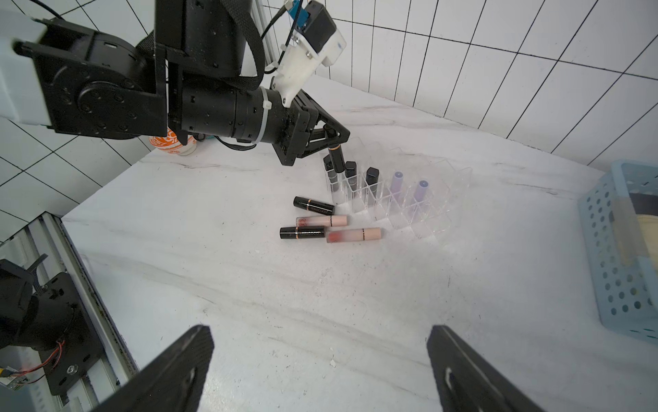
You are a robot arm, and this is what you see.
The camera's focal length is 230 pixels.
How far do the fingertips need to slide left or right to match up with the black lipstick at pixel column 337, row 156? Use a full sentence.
The off-center distance of the black lipstick at pixel column 337, row 156 from the gripper centerline is 23 mm to the right.
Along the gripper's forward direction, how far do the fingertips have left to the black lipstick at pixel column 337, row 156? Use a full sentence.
The fingertips would come level with the black lipstick at pixel column 337, row 156 after a forward move of 283 mm.
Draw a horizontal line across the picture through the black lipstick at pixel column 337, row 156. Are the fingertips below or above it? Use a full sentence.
The fingertips appear below the black lipstick at pixel column 337, row 156 in the picture.
